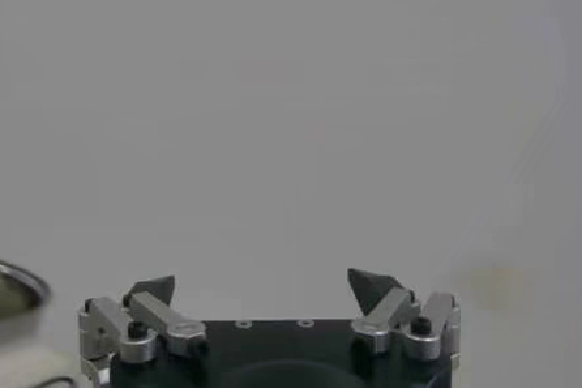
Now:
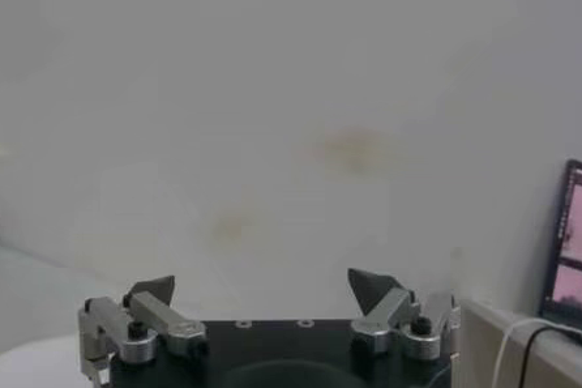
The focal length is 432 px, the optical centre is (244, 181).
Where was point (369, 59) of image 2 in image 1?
[497, 167]
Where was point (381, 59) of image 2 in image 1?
[512, 165]
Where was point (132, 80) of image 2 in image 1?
[214, 215]
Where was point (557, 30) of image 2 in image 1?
out of view
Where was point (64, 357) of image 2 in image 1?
out of view
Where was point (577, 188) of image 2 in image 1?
out of view
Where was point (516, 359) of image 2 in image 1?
out of view
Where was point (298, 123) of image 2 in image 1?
[413, 253]
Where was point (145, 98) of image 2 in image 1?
[229, 235]
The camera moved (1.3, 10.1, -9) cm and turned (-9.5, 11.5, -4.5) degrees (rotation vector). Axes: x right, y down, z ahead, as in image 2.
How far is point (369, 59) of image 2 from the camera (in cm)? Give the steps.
Same point in image 1: (497, 167)
Lens distortion: small
Corrected for the turn = (497, 167) rotated by (9.5, -11.5, 4.5) degrees = (397, 114)
Parallax in y = 114 - 59 = 55 px
Pixels from centre = 114 - 181 = -67 px
Depth = (focal length · move down - pixels from centre · move ahead) / parallax = (432 · 10.1 - (-67) · (-9)) / 55 = (4363.2 - 603) / 55 = 3760.2 / 55 = 68.4 cm
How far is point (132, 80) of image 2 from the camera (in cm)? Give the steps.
Same point in image 1: (214, 215)
Lens distortion: small
Corrected for the turn = (214, 215) rotated by (9.5, -11.5, 4.5) degrees = (124, 137)
Parallax in y = 137 - 80 = 57 px
Pixels from centre = 137 - 181 = -44 px
Depth = (focal length · move down - pixels from centre · move ahead) / parallax = (432 · 10.1 - (-44) · (-9)) / 57 = (4363.2 - 396) / 57 = 3967.2 / 57 = 69.6 cm
